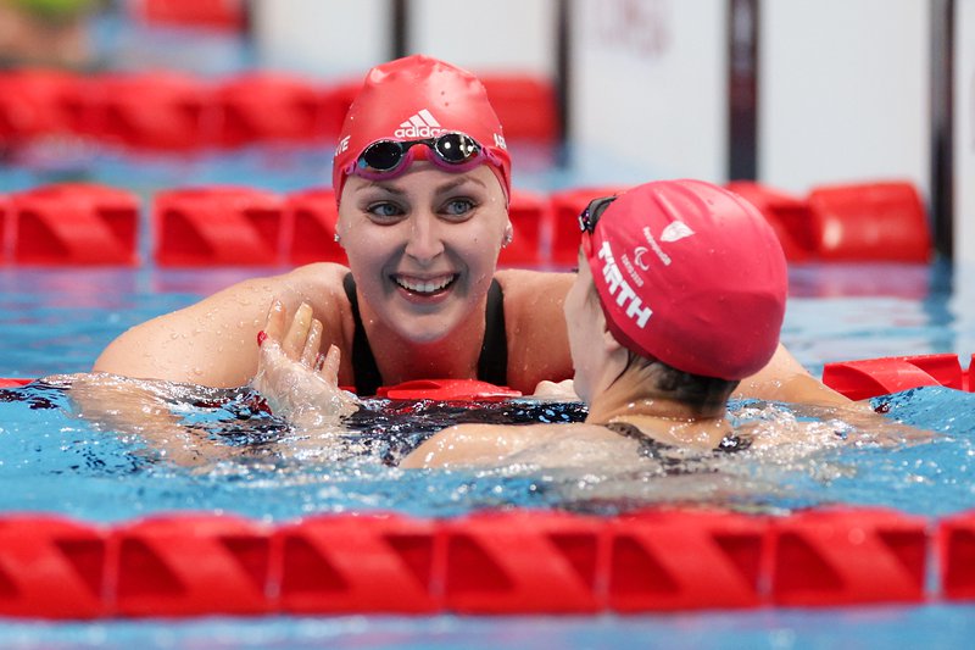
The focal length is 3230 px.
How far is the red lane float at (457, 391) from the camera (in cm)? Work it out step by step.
Edges: (377, 391), (520, 391)
True size: about 34.2 cm
Size in pixels = 520 - 377 = 143 px
Depth = focal length * true size / size in pixels = 3230 * 34.2 / 143 = 772.5 cm
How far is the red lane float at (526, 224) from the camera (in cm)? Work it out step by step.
Edges: (530, 191), (519, 267)
True size: about 31.6 cm
Size in pixels = sqrt((530 - 519)^2 + (267 - 191)^2) = 77 px
Depth = focal length * true size / size in pixels = 3230 * 31.6 / 77 = 1325.6 cm
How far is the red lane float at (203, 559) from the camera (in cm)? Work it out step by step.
Edges: (118, 564), (265, 564)
True size: about 24.0 cm
Size in pixels = 265 - 118 = 147 px
Depth = focal length * true size / size in pixels = 3230 * 24.0 / 147 = 527.3 cm
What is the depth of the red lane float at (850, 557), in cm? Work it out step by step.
Edges: (775, 557), (926, 557)
True size: about 25.0 cm
Size in pixels = 926 - 775 = 151 px
Depth = focal length * true size / size in pixels = 3230 * 25.0 / 151 = 534.8 cm
